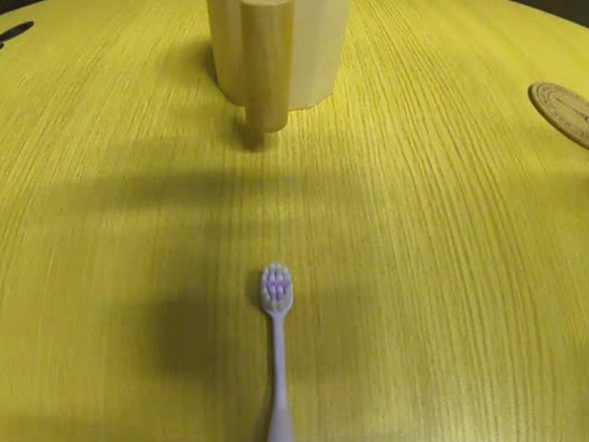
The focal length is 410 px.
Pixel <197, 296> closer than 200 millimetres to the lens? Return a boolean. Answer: True
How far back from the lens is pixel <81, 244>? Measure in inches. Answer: 6.6 inches
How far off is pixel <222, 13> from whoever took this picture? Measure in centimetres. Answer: 17.9 centimetres
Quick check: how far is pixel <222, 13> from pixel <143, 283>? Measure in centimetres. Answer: 15.7 centimetres
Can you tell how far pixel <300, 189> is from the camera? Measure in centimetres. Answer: 19.3 centimetres
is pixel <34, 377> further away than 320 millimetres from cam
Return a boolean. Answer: False
